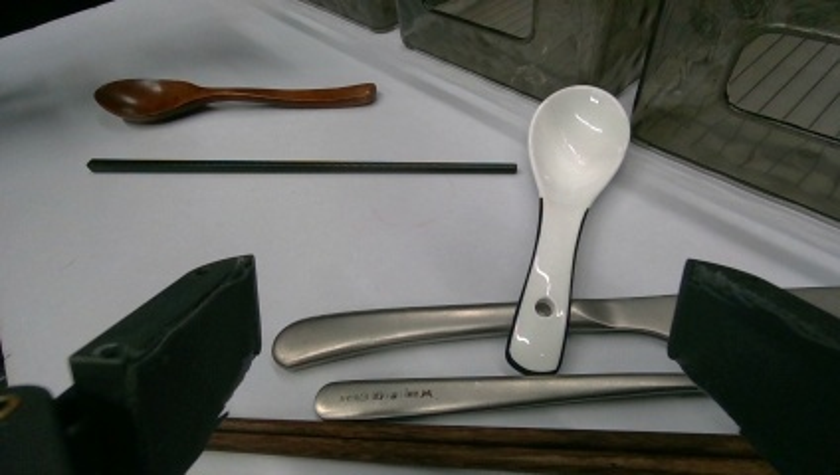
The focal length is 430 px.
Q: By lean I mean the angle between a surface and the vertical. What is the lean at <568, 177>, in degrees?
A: 85
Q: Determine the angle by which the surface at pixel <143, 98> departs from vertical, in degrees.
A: 72
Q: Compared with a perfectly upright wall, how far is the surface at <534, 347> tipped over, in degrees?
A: 66
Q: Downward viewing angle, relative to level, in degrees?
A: 48
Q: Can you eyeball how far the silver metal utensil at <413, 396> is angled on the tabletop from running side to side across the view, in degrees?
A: 1
